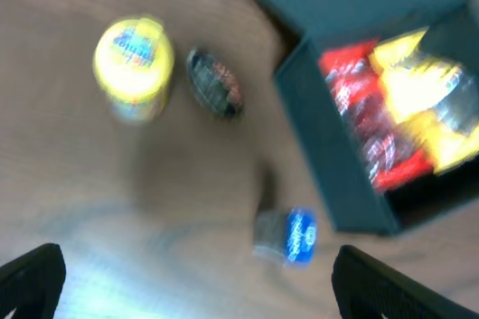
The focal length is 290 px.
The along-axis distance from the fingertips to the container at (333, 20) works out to 0.227 meters.
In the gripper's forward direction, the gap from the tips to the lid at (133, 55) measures 0.148 meters.
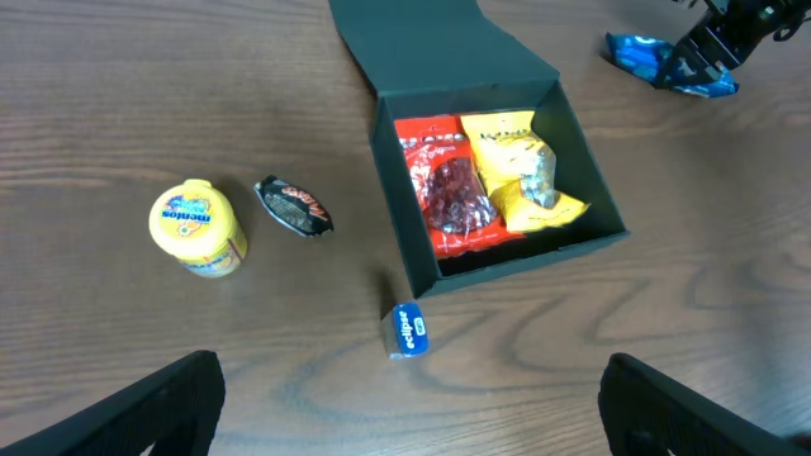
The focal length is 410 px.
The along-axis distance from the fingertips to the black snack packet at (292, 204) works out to 0.289 meters.
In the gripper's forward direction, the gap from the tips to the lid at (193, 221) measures 0.194 meters.
